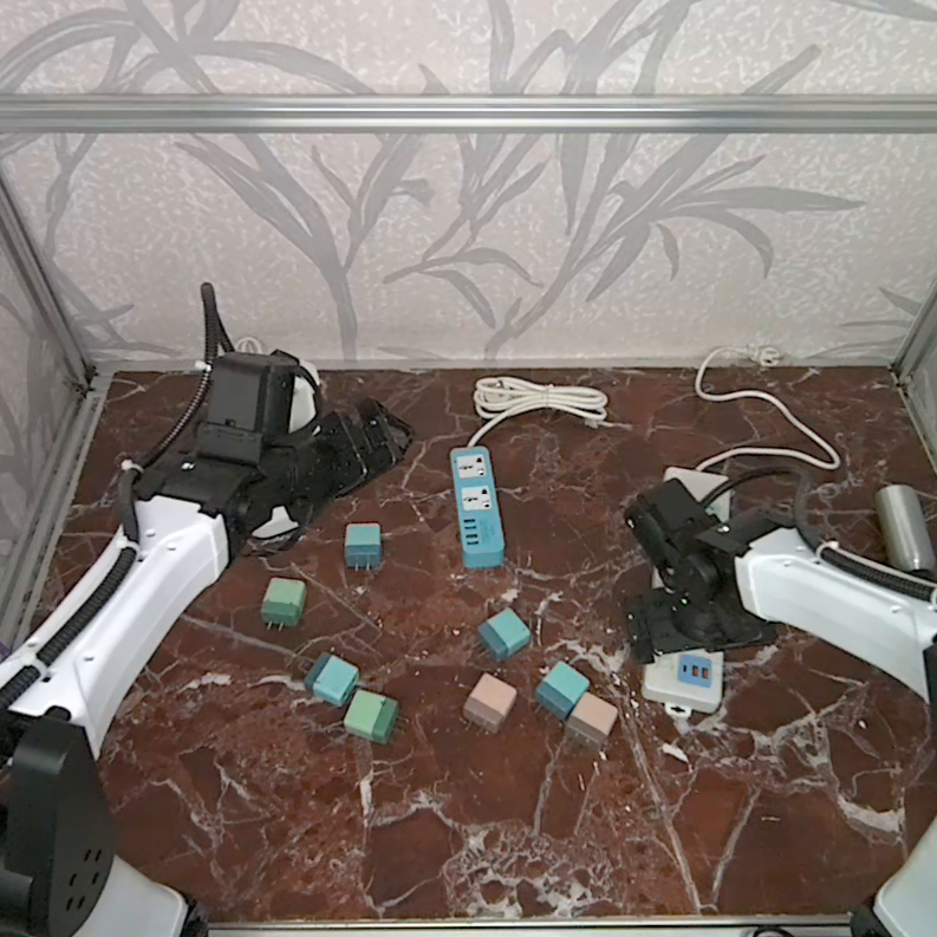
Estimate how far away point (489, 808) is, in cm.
86.2
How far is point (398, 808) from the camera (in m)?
0.863
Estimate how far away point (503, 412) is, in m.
1.173
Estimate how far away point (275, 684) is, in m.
0.946
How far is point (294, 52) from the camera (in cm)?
93.7
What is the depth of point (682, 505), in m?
0.776
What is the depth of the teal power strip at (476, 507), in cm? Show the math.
Opposite edges: (467, 444), (485, 570)
Real span: about 16.7 cm
Span in the image = sqrt((485 - 467)^2 + (570 - 444)^2) = 127 px
Focal length: about 870 px
Distance from the camera = focal length * real span / span in the image = 870 * 16.7 / 127 = 114.4 cm
